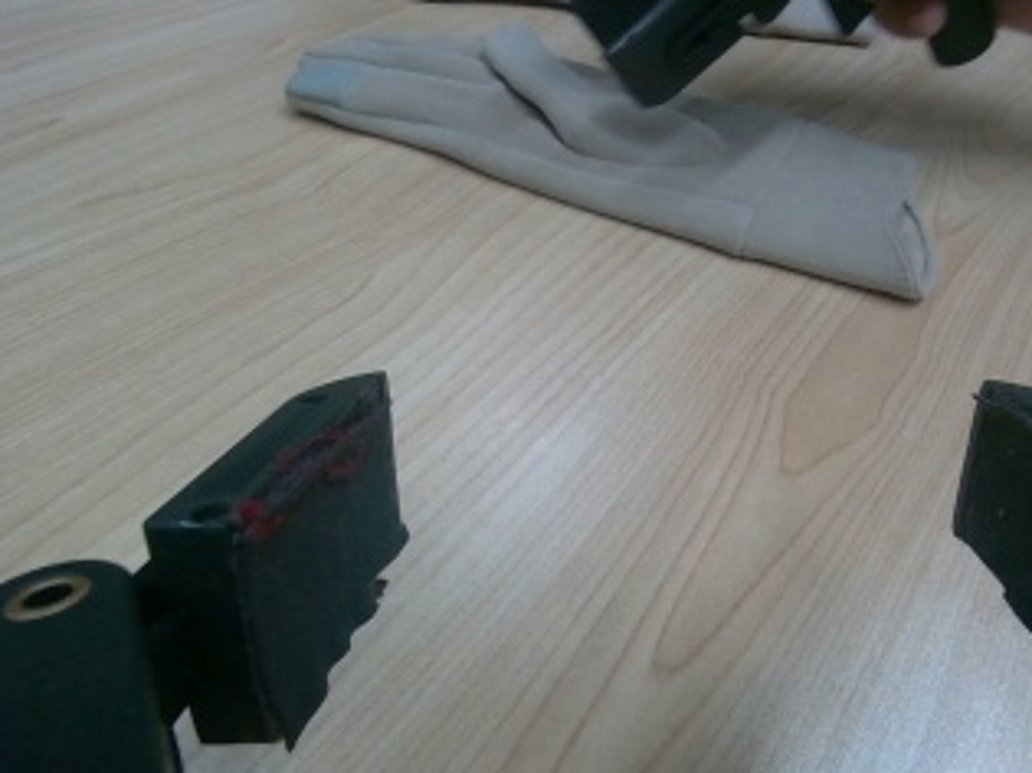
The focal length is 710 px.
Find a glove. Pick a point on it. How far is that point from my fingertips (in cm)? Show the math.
Where the fingertips would meet: pixel (673, 440), depth ≈ 11.4 cm
Glove: pixel (742, 178), depth ≈ 24.5 cm
Ahead = object depth - fingertip depth = 24.5 - 11.4 = 13.1 cm
Right of the fingertips ≈ 3.5 cm
Down from the fingertips ≈ -8.2 cm
Total distance = sqrt(ahead^2 + right^2 + down^2) = sqrt(13.1^2 + 3.5^2 + (-8.2)^2) = 15.8 cm
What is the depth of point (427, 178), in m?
0.25
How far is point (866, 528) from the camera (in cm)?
16.3
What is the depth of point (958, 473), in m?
0.18
